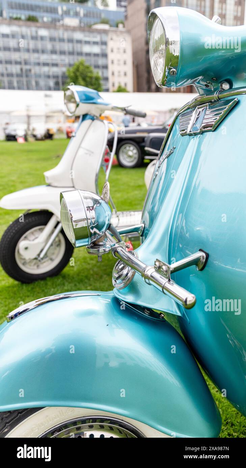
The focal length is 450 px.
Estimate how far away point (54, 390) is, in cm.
78.0
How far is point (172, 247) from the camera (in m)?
0.883
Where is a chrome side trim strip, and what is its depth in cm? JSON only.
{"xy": [45, 301], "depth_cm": 90.3}
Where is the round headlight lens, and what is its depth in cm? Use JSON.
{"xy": [158, 50], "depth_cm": 81.9}
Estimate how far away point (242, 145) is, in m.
0.781
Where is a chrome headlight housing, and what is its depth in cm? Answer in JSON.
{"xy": [164, 45], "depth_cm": 77.1}
